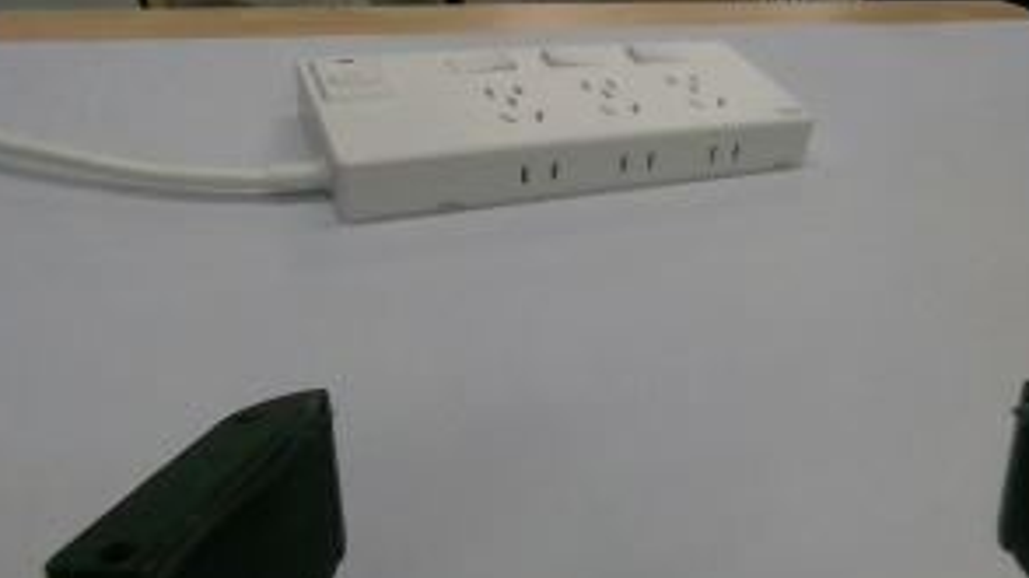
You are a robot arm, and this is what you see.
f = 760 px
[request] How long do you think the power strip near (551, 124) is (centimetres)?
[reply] about 21.3 cm
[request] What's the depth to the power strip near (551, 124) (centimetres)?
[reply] about 30.4 cm
